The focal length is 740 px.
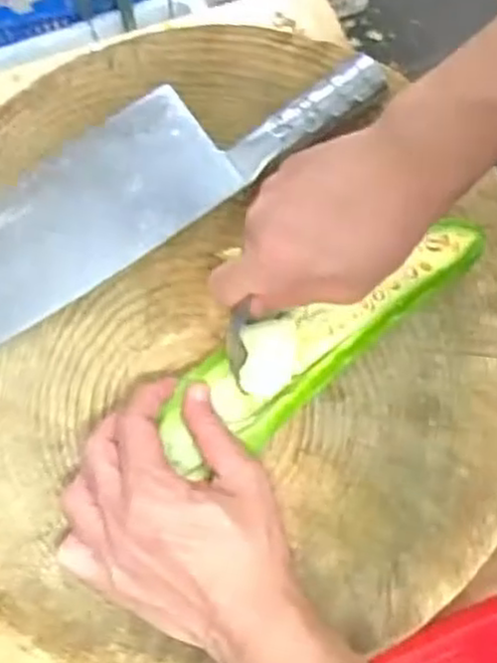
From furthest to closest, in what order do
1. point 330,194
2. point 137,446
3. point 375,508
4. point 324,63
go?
point 324,63 > point 375,508 > point 137,446 > point 330,194

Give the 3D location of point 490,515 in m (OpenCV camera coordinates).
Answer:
(0.139, 0.105, 0.428)

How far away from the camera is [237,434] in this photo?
16.98 inches

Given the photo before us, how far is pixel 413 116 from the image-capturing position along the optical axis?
336mm

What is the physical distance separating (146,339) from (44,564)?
140 mm

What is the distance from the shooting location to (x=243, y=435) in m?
0.430

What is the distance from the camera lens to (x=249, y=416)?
0.431m

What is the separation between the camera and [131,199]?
1.597ft

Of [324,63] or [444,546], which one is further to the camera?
[324,63]

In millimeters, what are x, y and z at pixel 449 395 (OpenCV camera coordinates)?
(122, 38, 447)

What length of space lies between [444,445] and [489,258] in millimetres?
121

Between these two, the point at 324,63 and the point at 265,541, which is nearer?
the point at 265,541

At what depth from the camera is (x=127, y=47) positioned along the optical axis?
0.504 meters

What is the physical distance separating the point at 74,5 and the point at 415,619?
49.08 inches

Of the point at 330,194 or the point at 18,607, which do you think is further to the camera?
the point at 18,607

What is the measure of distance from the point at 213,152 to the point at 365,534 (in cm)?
25.6

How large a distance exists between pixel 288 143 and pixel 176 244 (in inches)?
3.83

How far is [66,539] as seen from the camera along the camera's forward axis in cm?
41.1

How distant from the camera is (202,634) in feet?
1.251

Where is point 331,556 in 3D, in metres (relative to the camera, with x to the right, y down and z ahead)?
(0.047, 0.127, 0.427)

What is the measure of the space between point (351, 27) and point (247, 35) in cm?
116.1

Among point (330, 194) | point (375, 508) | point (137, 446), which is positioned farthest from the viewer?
point (375, 508)

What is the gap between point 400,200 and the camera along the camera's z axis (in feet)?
1.147
